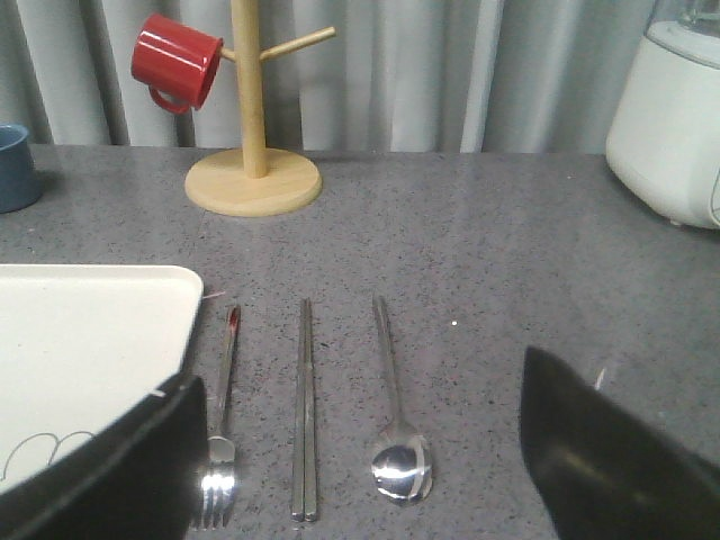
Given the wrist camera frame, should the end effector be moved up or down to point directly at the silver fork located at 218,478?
Down.
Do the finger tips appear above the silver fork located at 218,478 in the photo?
Yes.
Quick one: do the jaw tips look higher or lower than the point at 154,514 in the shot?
Higher.
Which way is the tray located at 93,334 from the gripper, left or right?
Left.
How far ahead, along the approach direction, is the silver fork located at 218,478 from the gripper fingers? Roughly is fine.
About 6 inches.
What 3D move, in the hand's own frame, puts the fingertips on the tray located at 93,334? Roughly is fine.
8 inches to the left, 5 inches down, 11 inches forward.
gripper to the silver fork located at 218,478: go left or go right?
Left.
